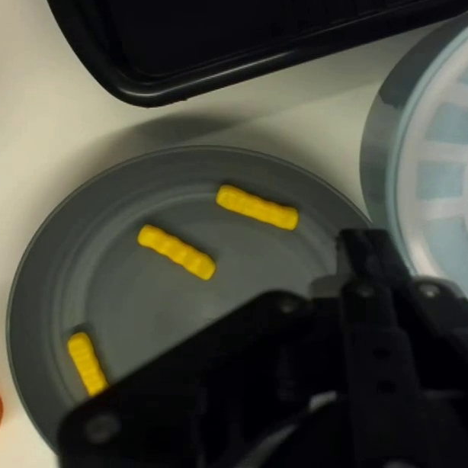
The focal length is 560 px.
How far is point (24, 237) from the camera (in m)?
0.374
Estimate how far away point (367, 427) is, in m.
0.077
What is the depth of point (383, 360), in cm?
9.5
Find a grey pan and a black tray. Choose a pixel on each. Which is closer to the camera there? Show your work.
Grey pan: pixel (98, 286), depth: about 37.5 cm
Black tray: pixel (200, 4), depth: about 33.3 cm
Comparison: 33.3 < 37.5
Closer to the camera: black tray
